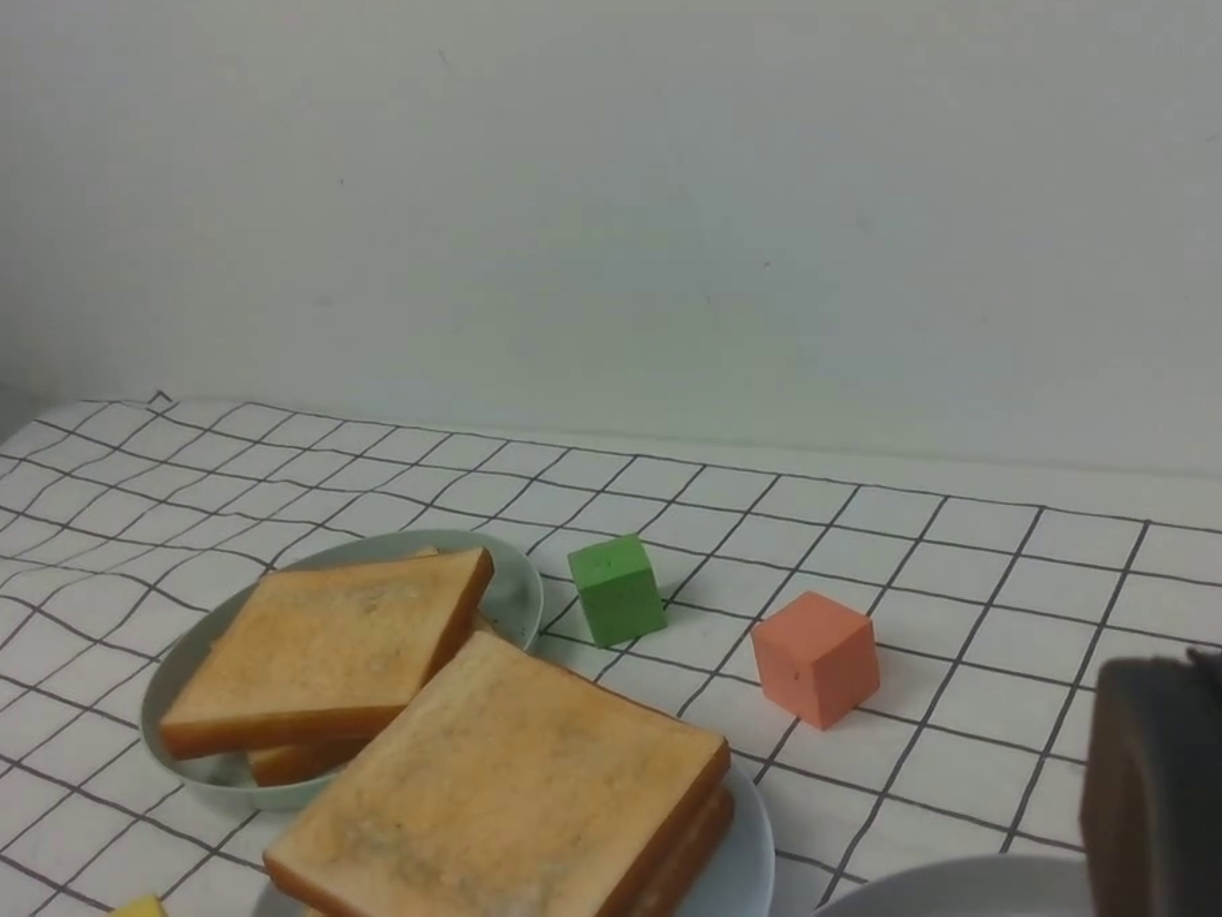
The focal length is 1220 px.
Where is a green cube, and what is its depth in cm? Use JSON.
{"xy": [610, 564], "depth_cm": 55.6}
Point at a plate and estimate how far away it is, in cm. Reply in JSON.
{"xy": [216, 777], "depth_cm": 51.8}
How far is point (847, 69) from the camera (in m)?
0.56
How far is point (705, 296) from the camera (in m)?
0.66
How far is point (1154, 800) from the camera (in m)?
0.09
